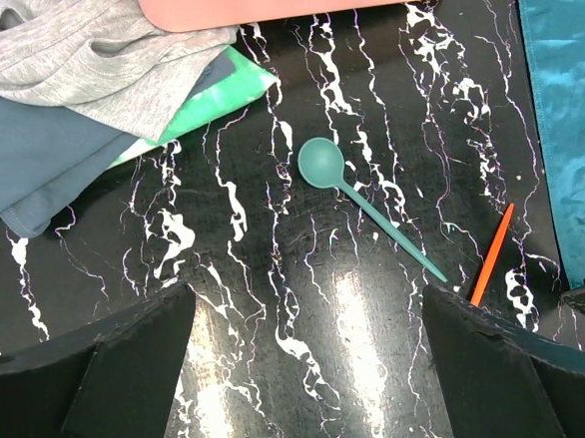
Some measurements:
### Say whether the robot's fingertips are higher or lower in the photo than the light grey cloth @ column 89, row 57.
lower

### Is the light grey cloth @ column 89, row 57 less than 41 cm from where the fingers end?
yes

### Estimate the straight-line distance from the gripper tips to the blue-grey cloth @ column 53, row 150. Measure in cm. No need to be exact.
25

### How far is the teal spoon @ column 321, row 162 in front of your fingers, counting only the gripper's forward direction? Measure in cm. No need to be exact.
19

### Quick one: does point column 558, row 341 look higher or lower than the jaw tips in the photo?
lower

